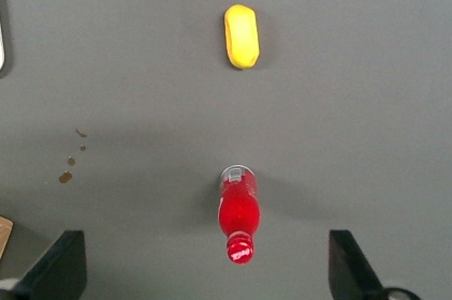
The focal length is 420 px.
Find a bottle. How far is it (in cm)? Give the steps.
Location: (238, 215)
Endpoints: (218, 214), (260, 214)
Size in pixels = 260 - 218 = 42 px
True size ≈ 5.0 cm
Distance = focal length × true size / size in pixels = 420 × 5.0 / 42 = 50.0 cm
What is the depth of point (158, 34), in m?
0.572
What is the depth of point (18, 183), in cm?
61.6
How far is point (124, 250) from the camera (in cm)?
64.1
